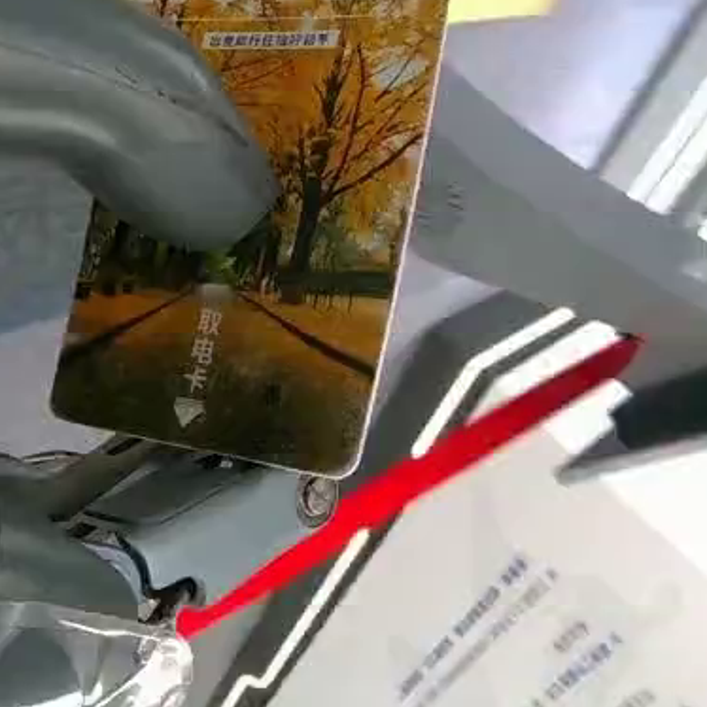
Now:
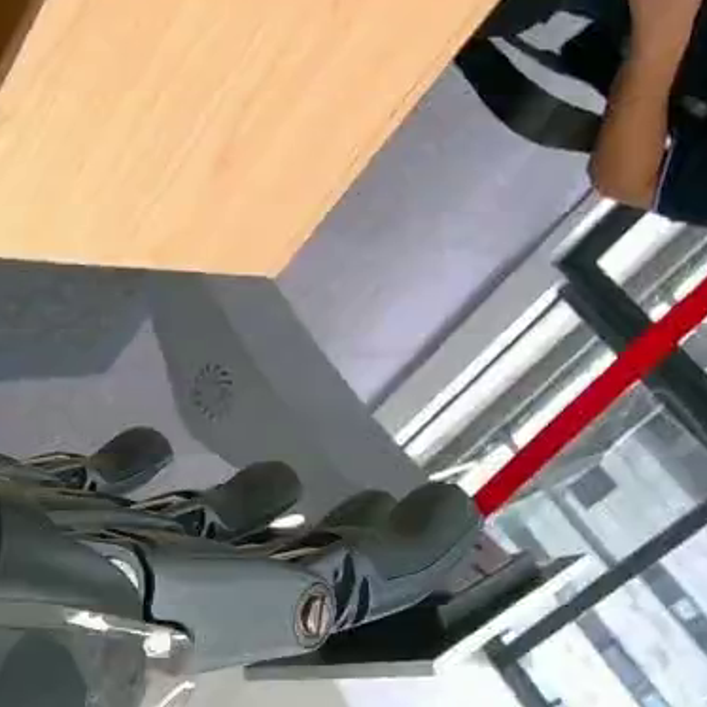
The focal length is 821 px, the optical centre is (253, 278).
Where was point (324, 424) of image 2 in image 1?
[573, 212]
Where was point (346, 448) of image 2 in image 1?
[607, 231]
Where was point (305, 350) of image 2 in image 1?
[526, 144]
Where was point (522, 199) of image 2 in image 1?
out of view
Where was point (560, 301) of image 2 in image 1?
out of view
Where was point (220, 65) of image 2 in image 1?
out of view
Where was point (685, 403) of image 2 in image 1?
out of view
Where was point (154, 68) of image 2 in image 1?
out of view
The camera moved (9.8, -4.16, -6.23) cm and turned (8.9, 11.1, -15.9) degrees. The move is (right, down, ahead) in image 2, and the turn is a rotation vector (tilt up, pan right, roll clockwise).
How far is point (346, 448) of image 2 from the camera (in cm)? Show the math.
Same point in image 1: (607, 231)
Lens distortion: small
With the camera's turn undone = (607, 231) rotated by (-8.9, -11.1, 15.9) degrees = (418, 429)
Disparity in x = 418 − 346 = 72 px
Pixels from centre = 418 − 253 = 165 px
Depth = (focal length × move right − pixels from centre × move ahead) ÷ disparity = (821 × 9.8 − 165 × (-6.23)) ÷ 72 = (8045.8 − (-1027.95)) ÷ 72 = 9073.75 ÷ 72 = 126.0 cm
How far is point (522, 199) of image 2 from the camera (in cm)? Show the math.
Same point in image 1: out of view, so can't triangulate
Depth by eye ≈ 280.6 cm
